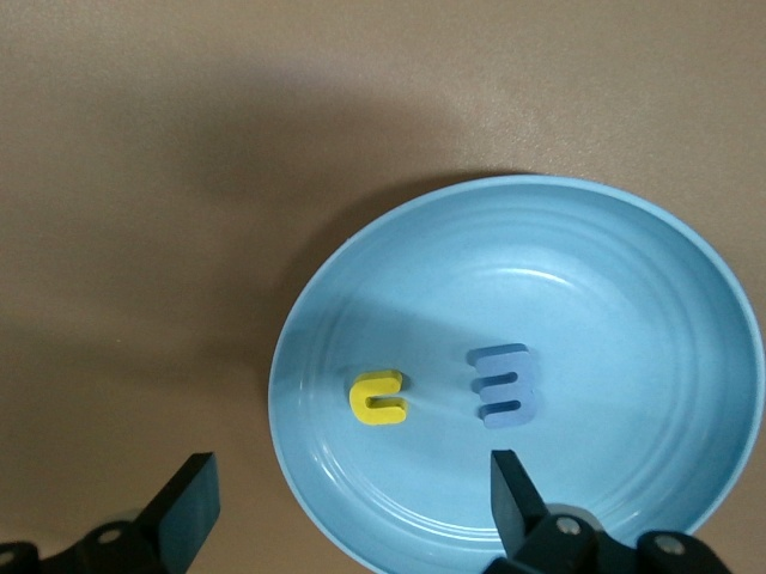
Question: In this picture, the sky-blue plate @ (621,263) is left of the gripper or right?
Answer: right

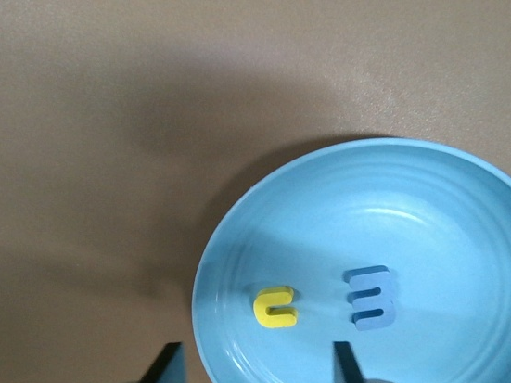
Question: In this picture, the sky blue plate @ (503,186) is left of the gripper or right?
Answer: right

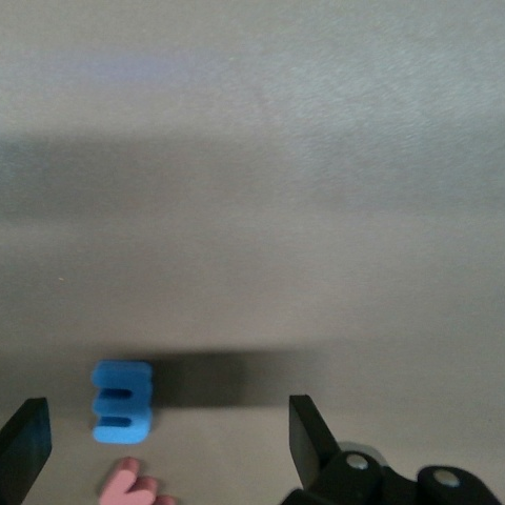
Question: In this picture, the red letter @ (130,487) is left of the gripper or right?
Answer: left

